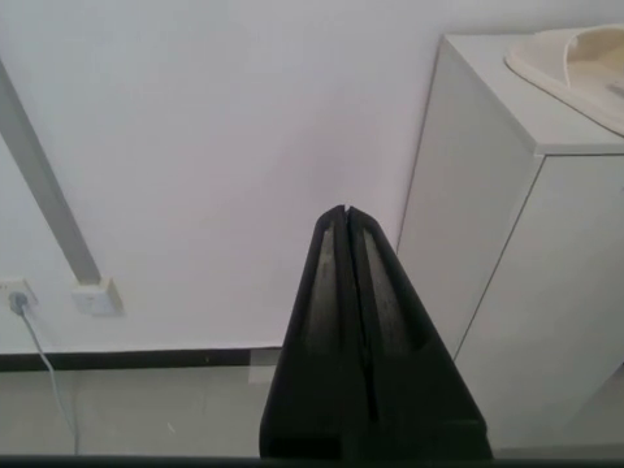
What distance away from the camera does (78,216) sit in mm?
769

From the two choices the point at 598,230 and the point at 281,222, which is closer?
the point at 598,230

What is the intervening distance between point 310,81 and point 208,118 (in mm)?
166

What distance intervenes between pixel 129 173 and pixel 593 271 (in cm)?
68.0

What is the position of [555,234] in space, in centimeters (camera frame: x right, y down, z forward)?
(24.3, 0.1, 42.3)

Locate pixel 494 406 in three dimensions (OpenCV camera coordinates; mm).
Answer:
(304, 288, 703)

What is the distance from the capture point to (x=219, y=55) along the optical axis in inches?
23.52

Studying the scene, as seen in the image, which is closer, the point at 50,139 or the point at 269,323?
the point at 50,139

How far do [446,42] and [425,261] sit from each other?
326 mm

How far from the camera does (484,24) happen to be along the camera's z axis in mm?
587

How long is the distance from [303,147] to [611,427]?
874mm

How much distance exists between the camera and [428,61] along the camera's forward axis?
2.026 ft

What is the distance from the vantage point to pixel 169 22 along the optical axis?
568mm

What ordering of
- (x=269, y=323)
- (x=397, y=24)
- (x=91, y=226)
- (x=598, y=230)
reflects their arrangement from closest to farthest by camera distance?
1. (x=598, y=230)
2. (x=397, y=24)
3. (x=91, y=226)
4. (x=269, y=323)

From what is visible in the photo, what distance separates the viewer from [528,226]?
0.415 m

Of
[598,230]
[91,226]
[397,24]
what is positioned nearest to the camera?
[598,230]

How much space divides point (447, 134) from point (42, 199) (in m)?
0.658

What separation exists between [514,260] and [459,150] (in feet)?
0.550

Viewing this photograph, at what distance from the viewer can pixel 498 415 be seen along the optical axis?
73.1cm

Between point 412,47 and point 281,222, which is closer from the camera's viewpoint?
point 412,47

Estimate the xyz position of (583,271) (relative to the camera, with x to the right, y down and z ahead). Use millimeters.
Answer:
(299, 41, 467)

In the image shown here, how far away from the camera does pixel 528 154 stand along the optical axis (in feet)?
1.258

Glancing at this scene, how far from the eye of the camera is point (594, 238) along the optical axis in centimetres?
43.0
